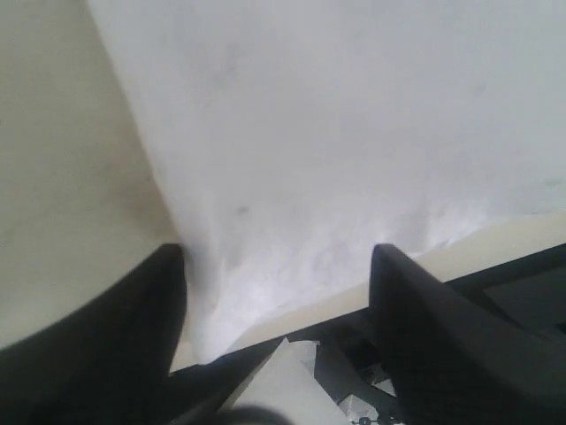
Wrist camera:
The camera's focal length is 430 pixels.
- greater camera distance (the surface at (63, 72), the surface at (451, 201)): surface at (451, 201)
- more distant of the surface at (36, 368) / the surface at (531, 114): surface at (531, 114)
- viewer distance to the surface at (141, 243) (centimetres): 12.7
- measured depth of the surface at (104, 156) (centimetres): 10.6
- range to the surface at (108, 188) (centimetres): 11.2
- dist the surface at (36, 368) to the surface at (451, 201) (centimetres): 15.5
